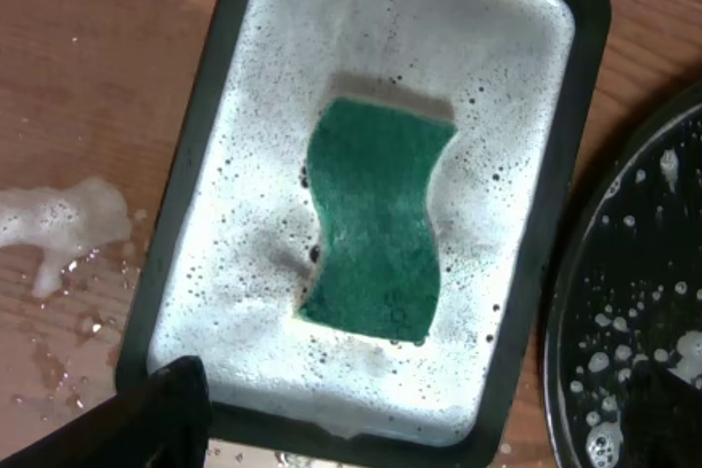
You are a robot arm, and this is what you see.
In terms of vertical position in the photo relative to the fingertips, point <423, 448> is further down.
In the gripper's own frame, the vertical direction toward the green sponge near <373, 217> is down.
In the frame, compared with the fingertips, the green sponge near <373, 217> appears higher.
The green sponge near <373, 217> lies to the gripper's left.
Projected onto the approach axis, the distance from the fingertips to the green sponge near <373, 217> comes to 158 millimetres.
